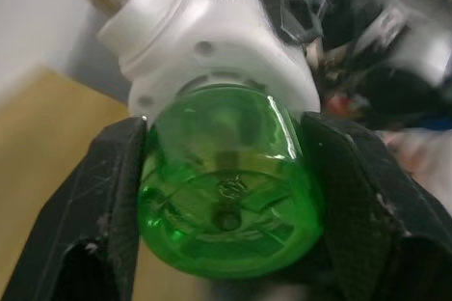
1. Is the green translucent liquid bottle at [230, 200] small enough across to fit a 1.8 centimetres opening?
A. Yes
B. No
B
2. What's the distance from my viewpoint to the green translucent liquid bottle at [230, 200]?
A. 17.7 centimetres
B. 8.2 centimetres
B
